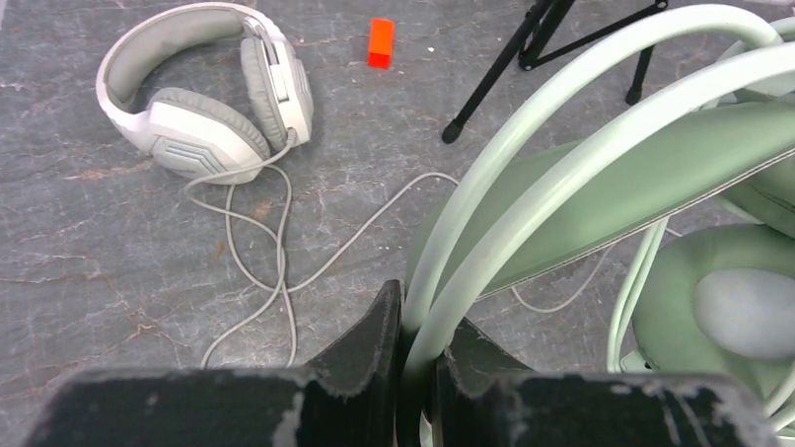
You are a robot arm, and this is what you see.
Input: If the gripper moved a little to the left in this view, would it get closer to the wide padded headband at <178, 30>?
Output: Yes.
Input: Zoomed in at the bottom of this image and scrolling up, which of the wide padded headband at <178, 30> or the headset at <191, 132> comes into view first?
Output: The headset.
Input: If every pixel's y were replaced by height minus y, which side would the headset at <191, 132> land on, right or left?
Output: Left.
